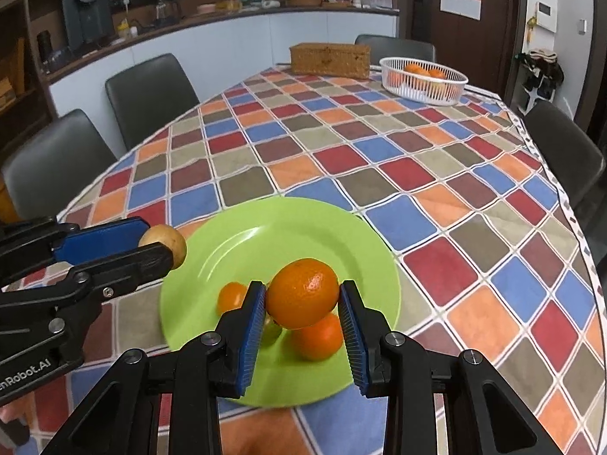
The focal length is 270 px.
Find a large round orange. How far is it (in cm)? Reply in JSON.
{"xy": [303, 292], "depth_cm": 11.0}
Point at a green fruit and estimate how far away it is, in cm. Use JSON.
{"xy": [272, 331], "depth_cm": 20.0}
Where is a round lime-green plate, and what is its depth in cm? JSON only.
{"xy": [250, 241], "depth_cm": 28.4}
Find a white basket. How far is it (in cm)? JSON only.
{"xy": [408, 85], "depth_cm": 61.5}
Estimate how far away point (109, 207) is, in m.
0.36
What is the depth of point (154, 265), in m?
0.11
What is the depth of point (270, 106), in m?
0.59
